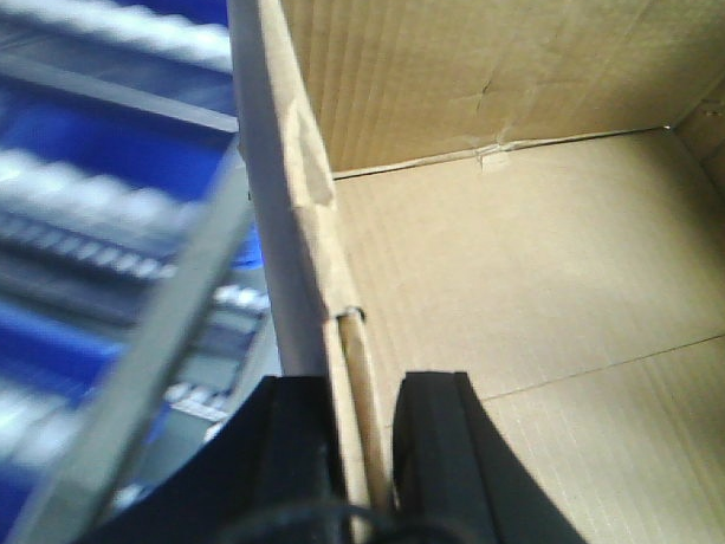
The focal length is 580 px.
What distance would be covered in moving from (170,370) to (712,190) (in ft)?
1.199

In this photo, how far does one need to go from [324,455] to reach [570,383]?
250 millimetres

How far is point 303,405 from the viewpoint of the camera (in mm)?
94

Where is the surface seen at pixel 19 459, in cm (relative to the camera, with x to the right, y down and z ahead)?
(-20.5, 11.2, 35.6)

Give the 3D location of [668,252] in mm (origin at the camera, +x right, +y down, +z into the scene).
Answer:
(183, -12, 356)

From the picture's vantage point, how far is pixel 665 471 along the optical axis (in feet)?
0.976

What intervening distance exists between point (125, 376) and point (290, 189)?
0.288 m

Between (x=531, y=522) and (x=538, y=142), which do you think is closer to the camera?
(x=531, y=522)

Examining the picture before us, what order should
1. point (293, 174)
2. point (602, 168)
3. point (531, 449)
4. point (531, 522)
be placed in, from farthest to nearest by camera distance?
point (602, 168) → point (531, 449) → point (293, 174) → point (531, 522)

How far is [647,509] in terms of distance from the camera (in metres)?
0.289

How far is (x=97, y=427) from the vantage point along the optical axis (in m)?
0.329

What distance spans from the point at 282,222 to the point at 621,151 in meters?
0.330

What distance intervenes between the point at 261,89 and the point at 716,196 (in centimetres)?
35.7

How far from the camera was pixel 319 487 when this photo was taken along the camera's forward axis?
0.255 ft

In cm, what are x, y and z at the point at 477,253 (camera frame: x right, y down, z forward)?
(6.5, -1.0, 33.2)

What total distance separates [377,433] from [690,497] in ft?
0.884

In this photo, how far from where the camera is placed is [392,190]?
1.128 feet

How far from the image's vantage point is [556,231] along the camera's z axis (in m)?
0.349

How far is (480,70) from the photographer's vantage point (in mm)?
296

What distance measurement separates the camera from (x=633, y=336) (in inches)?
12.87

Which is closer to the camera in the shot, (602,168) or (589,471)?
(589,471)

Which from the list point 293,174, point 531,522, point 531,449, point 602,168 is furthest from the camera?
point 602,168
